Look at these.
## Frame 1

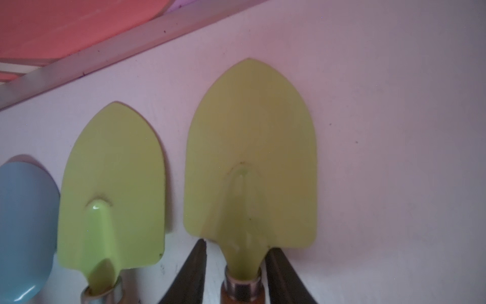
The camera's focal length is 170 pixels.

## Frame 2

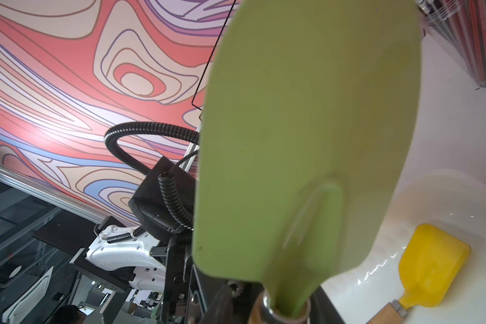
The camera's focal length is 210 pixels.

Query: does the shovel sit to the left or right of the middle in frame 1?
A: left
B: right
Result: A
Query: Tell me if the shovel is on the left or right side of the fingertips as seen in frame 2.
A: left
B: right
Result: B
